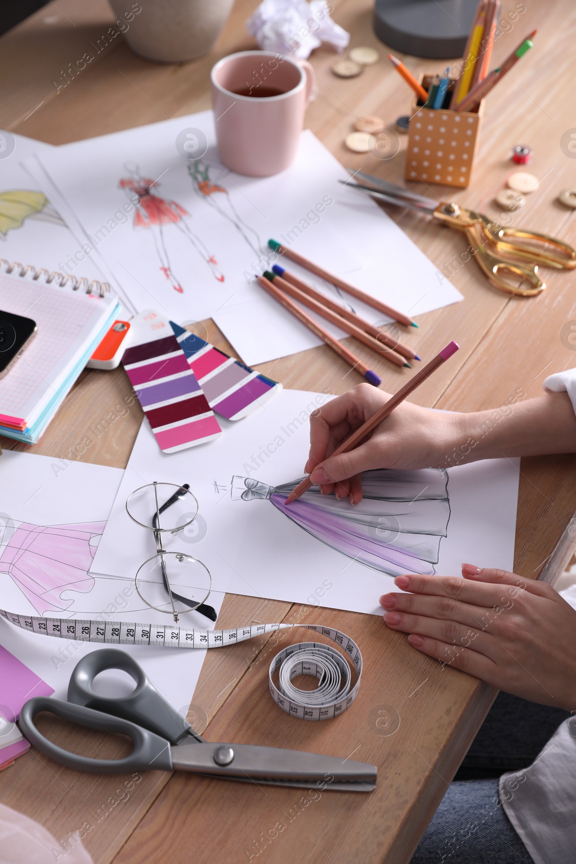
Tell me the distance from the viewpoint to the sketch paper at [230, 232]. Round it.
approximately 0.81m
